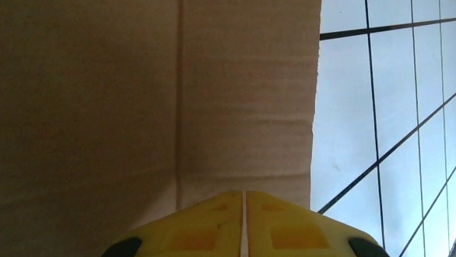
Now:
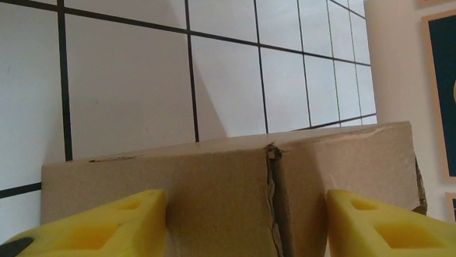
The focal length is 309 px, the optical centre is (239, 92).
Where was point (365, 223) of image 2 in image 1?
on the gripper
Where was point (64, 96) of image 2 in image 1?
out of view
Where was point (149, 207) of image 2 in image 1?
on the gripper
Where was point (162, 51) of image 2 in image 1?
out of view
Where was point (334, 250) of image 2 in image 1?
on the gripper
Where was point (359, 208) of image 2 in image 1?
on the gripper
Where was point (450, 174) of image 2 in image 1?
out of view
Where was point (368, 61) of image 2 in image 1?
out of view
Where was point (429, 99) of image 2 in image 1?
out of view
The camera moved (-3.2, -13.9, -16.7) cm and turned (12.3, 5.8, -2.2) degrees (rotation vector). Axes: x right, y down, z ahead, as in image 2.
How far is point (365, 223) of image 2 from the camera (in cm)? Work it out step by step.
In image 1: it moves with the camera, so can't triangulate
Estimated depth ≈ 6.9 cm
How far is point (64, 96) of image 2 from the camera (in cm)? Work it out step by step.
In image 1: out of view, so can't triangulate
Estimated depth ≈ 17.8 cm
